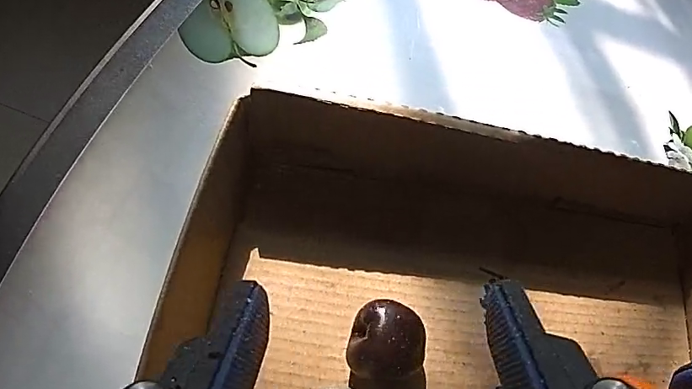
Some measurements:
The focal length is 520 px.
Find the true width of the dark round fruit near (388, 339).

Approx. 2.3 cm.

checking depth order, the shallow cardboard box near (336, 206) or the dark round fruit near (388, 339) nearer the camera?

The dark round fruit.

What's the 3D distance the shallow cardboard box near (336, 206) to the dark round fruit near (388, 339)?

Approx. 6.1 cm.

